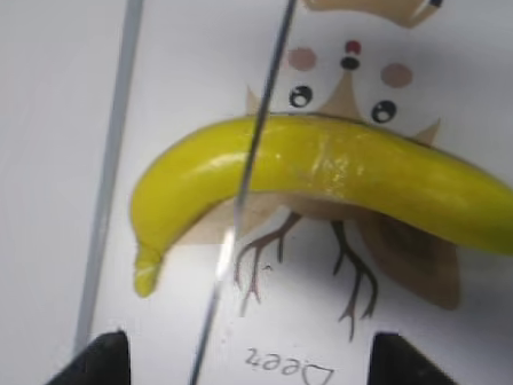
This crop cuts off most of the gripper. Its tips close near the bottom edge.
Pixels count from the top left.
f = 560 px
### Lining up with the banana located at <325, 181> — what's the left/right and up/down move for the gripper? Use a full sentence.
To aim the arm at the banana located at <325, 181>, jog it 3.5 cm right and 0.8 cm up.

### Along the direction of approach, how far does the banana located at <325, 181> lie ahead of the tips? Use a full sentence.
Along where the gripper points, the separation between its tips and the banana located at <325, 181> is 12.6 cm.

